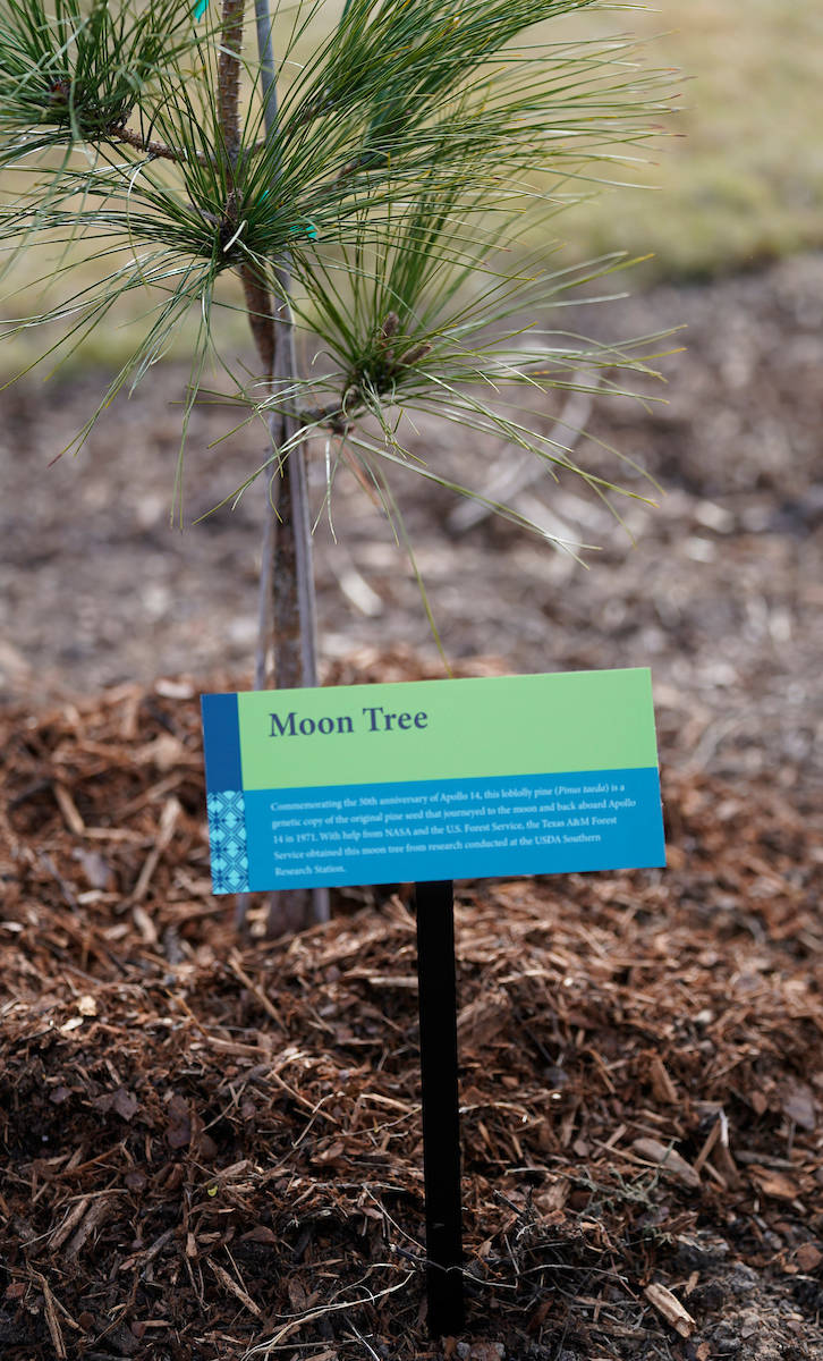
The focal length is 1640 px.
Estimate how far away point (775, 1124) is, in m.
1.327
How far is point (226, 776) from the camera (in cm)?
109.7
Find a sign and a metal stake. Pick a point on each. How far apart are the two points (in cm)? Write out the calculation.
Sign: at (431, 778), depth ≈ 108.9 cm
Metal stake: at (440, 1104), depth ≈ 109.3 cm
Offset in the image plane ≈ 21.7 cm
Depth offset = 109.3 − 108.9 = 0.4 cm
Total distance = √(offset in the image plane² + depth offset²) = √(21.7² + 0.4²) = 21.7 cm
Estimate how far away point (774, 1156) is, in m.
1.300
